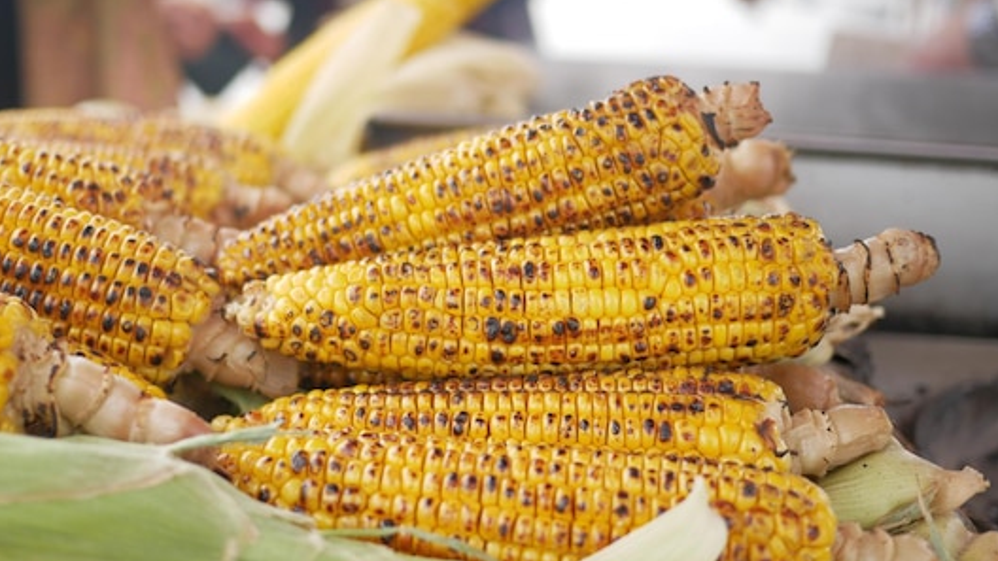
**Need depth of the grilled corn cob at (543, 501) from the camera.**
It's 0.438 m away.

